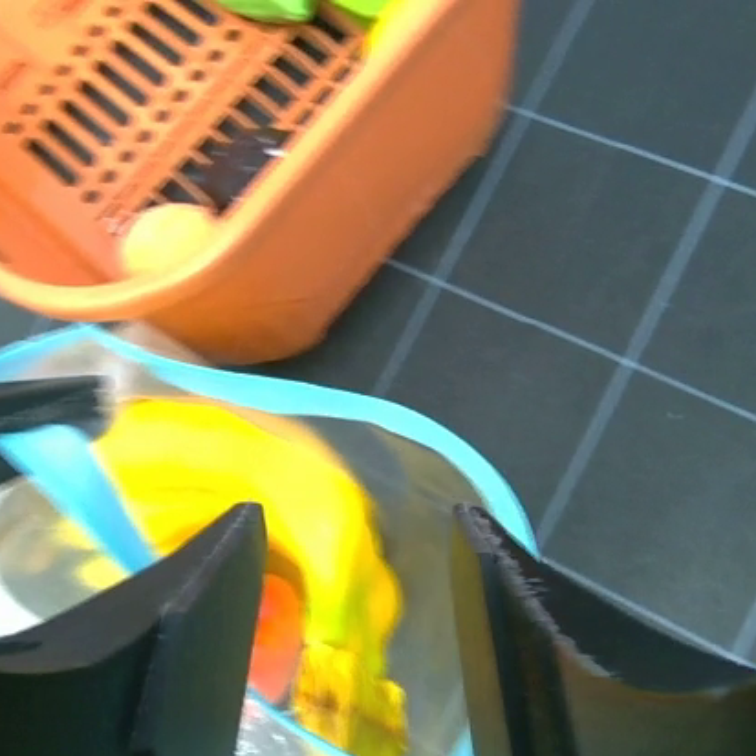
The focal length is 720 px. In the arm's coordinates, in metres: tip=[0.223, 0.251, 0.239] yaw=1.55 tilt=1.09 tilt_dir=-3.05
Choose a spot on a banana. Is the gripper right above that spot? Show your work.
Banana: at (328, 529)
Going straight down, the gripper lands at: (455, 562)
Offset right in the picture: about -0.032 m
Offset up in the picture: about 0.006 m
Picture right, in the arm's axes = (cos(yaw), sin(yaw)) = (cos(1.55), sin(1.55)) = (0.021, 1.000)
Picture up, in the arm's axes = (-sin(yaw), cos(yaw)) = (-1.000, 0.021)
Move = offset right * picture right + offset up * picture up = -0.032 * (0.021, 1.000) + 0.006 * (-1.000, 0.021) = (-0.007, -0.032) m
New position = tip + move = (0.223, 0.251) + (-0.007, -0.032) = (0.216, 0.219) m
Distance to move = sqrt((-0.007)^2 + (-0.032)^2) = 0.033 m
Lined up (within 0.02 m)? 0.033 >= 0.02, so no
